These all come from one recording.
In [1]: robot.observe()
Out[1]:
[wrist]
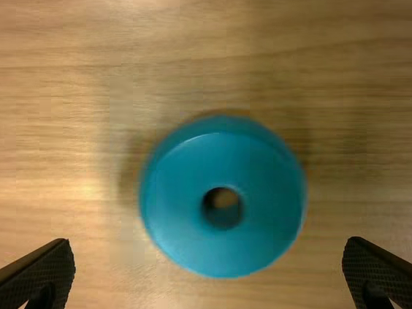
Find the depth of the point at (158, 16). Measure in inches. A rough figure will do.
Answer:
4
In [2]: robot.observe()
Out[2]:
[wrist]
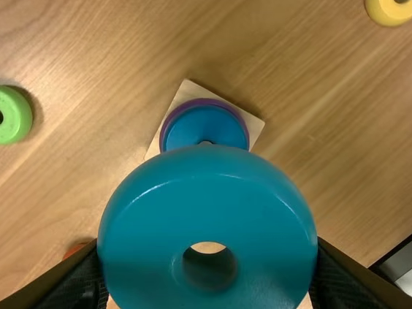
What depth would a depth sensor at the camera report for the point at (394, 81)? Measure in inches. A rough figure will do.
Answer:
11
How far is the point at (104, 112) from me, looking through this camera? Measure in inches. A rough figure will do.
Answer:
11
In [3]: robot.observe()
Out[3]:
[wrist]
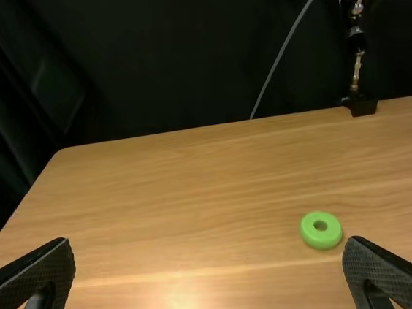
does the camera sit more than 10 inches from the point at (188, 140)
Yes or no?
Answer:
Yes
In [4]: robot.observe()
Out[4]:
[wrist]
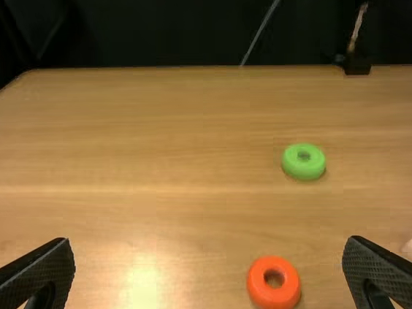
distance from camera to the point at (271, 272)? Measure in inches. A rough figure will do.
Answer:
9
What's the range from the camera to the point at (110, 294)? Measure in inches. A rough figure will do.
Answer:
9
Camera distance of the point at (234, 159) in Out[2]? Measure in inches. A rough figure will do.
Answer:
3
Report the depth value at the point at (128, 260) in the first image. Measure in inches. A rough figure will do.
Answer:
5
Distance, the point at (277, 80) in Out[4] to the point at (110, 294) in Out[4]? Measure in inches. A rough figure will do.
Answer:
18
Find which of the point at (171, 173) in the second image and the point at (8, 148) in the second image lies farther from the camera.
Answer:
point at (8, 148) in the second image
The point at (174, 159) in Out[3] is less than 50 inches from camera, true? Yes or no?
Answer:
Yes
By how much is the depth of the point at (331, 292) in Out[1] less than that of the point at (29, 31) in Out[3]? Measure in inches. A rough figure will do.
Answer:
18
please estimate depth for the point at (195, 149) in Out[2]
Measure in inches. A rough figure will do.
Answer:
3
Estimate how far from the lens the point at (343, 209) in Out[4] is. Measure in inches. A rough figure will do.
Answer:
12
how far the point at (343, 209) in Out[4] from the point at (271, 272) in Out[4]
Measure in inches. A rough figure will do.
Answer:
5
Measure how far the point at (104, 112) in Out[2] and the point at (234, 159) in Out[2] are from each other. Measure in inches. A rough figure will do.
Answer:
9
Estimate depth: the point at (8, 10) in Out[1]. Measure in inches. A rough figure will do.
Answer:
4
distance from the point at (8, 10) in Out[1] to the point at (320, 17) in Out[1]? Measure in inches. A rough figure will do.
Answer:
4
